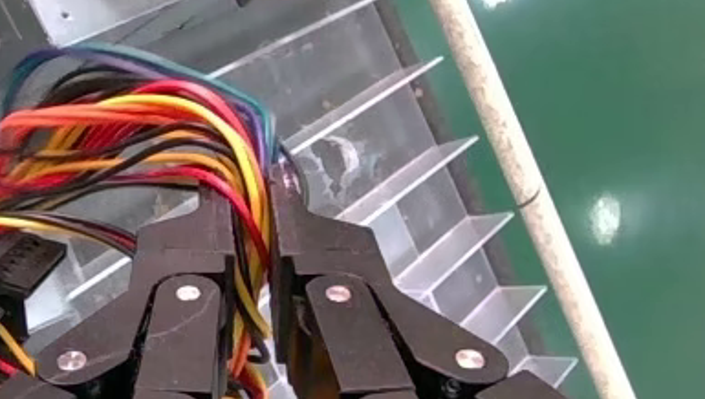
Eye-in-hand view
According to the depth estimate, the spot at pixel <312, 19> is 63.6 cm from the camera.
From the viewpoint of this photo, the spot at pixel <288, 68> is 61.6 cm away.
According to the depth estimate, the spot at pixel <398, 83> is 66.7 cm from the camera.
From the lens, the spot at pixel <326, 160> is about 62.7 cm away.
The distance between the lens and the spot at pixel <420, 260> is 68.3 cm.
